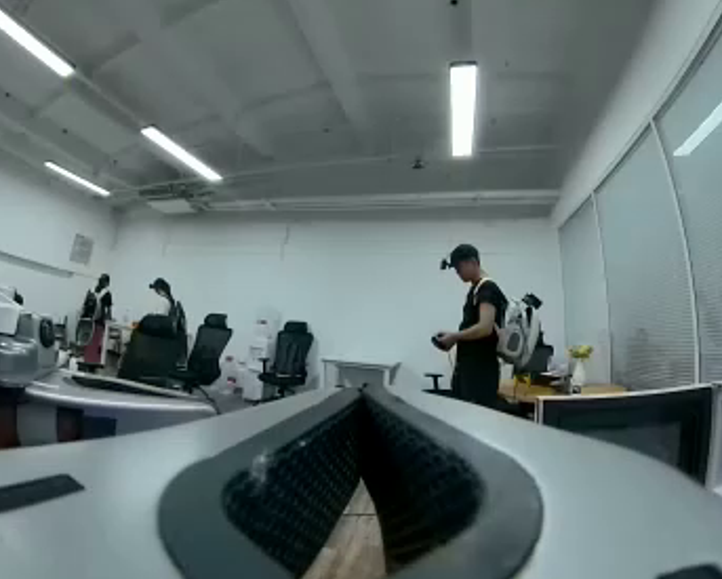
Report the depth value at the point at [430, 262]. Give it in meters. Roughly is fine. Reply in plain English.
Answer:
The distance from the camera to the point at [430, 262] is 3.80 meters.
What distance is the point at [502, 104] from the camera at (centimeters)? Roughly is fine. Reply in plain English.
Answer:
The z-distance from the camera to the point at [502, 104] is 284 centimeters.
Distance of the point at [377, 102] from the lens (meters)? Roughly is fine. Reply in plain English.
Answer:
The point at [377, 102] is at a depth of 3.16 meters.
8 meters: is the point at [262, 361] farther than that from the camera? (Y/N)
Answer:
N.
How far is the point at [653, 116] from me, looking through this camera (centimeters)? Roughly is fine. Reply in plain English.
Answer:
The z-distance from the camera to the point at [653, 116] is 129 centimeters.
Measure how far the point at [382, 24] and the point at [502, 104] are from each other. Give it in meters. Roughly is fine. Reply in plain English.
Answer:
A string stretched from the point at [382, 24] to the point at [502, 104] would measure 1.54 meters.
